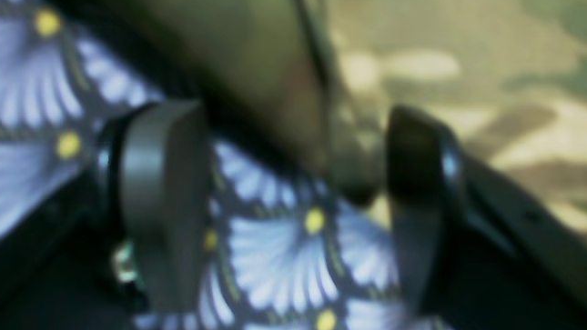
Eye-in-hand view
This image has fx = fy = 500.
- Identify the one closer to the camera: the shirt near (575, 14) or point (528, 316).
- point (528, 316)
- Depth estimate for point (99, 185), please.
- 8.3 centimetres
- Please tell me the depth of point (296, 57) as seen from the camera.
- 10.9 centimetres
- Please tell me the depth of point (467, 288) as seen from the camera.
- 8.2 centimetres
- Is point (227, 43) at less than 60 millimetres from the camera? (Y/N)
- N
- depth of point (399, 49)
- 12.0 centimetres
